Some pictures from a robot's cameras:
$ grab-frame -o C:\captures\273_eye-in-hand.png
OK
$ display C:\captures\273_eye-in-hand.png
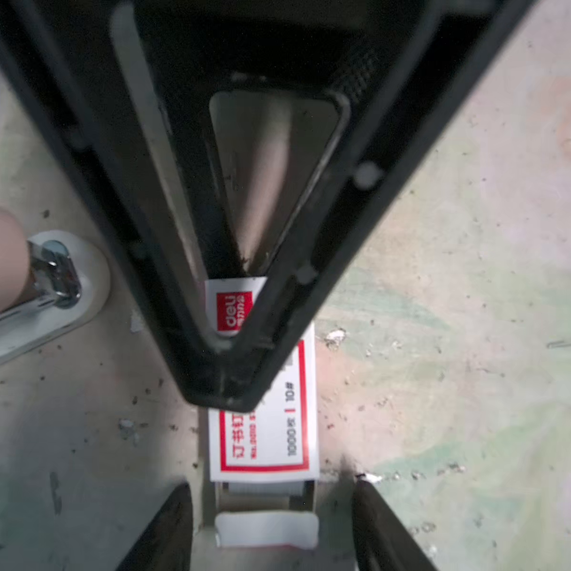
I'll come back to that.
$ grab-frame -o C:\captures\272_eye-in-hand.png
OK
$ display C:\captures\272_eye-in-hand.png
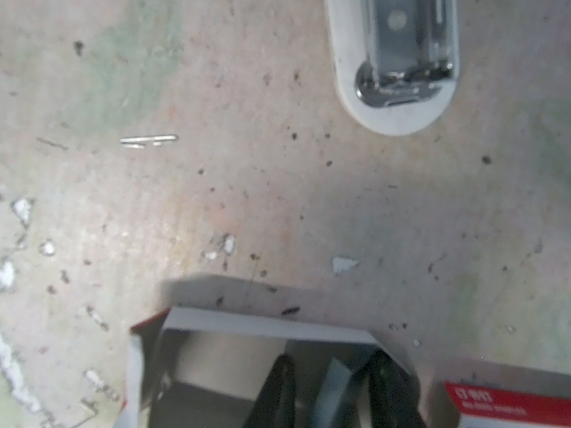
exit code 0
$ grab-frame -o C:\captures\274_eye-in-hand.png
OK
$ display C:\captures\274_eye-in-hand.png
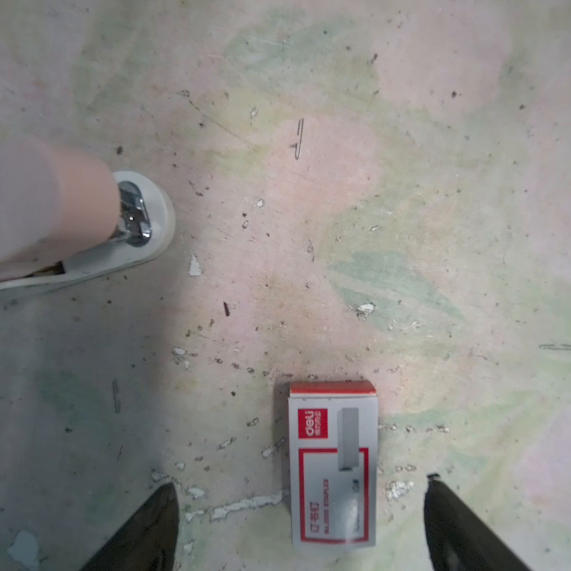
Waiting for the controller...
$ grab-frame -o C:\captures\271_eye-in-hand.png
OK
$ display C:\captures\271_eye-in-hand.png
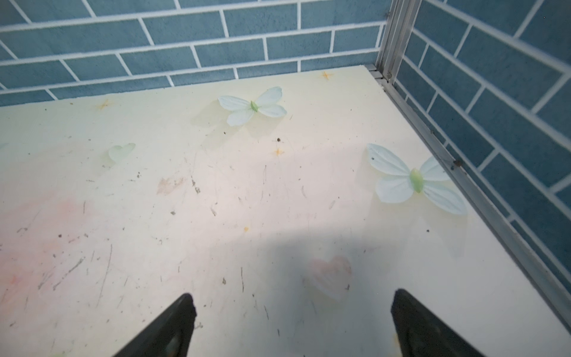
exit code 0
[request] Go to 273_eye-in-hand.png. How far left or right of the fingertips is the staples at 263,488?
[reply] Relative to the jaws, the side-to-side position of the staples at 263,488 is 0.1 cm to the left.
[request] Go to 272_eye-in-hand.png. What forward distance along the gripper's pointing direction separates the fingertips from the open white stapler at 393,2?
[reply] Ignoring sideways offset, the open white stapler at 393,2 is ahead of the fingertips along the gripper's axis by 1.2 cm.
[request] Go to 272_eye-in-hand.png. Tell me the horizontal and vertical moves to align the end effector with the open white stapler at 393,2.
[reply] To face the open white stapler at 393,2 head-on, the hand should translate 1.4 cm to the right and 8.3 cm up.
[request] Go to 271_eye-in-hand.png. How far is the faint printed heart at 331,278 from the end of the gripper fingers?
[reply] From the fingertips, the distance to the faint printed heart at 331,278 comes to 8.2 cm.
